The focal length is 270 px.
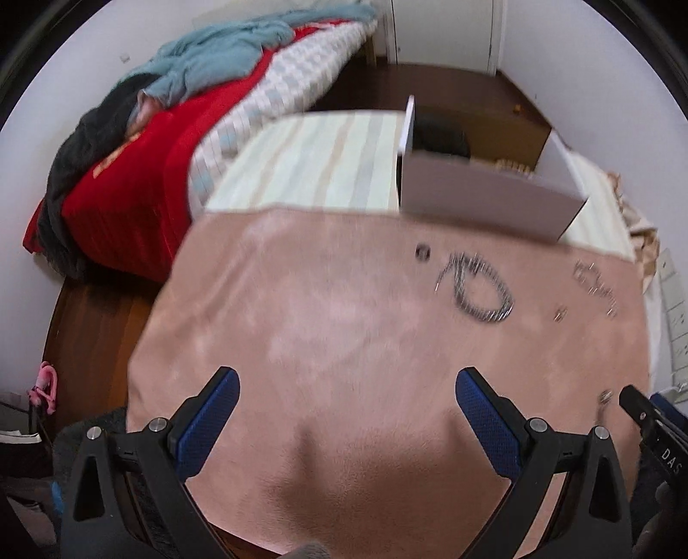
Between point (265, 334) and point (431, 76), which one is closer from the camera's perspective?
point (265, 334)

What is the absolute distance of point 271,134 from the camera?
1.148 feet

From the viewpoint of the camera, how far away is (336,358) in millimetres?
195

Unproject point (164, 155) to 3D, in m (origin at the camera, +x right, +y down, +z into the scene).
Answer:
(-0.285, -0.214, 0.298)

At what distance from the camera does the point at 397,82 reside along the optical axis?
1312 millimetres

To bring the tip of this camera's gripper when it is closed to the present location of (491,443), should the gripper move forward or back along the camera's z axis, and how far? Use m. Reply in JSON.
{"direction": "back", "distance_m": 0.060}

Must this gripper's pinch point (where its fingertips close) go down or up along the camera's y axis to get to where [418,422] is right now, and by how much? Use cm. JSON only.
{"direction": "down", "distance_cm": 5.8}

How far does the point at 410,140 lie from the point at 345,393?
24.5cm

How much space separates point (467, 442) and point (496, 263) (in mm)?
155

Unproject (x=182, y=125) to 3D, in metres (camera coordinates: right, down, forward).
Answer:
(-0.288, -0.291, 0.327)

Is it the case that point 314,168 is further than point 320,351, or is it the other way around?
point 314,168

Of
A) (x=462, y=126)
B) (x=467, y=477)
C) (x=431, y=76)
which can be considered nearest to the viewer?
(x=467, y=477)

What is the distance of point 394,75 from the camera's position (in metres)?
1.39

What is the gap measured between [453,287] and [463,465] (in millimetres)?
143

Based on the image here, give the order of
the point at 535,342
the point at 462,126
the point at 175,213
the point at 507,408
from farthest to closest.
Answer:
the point at 175,213
the point at 462,126
the point at 535,342
the point at 507,408

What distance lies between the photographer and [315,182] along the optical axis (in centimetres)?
28.1

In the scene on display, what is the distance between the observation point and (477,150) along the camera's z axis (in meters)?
0.26

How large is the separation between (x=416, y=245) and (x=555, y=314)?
148mm

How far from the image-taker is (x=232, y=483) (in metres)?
0.16

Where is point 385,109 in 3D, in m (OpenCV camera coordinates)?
(0.204, -0.962, 1.135)

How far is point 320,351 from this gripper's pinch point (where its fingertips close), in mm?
72

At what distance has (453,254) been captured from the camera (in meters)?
0.22

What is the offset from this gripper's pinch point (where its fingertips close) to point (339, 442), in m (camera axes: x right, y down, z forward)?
(-0.004, 0.073, 0.037)

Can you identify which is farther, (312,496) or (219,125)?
(219,125)

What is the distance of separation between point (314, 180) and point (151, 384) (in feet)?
0.92

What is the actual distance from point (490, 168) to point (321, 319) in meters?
0.19

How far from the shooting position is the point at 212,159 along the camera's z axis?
31.8 cm
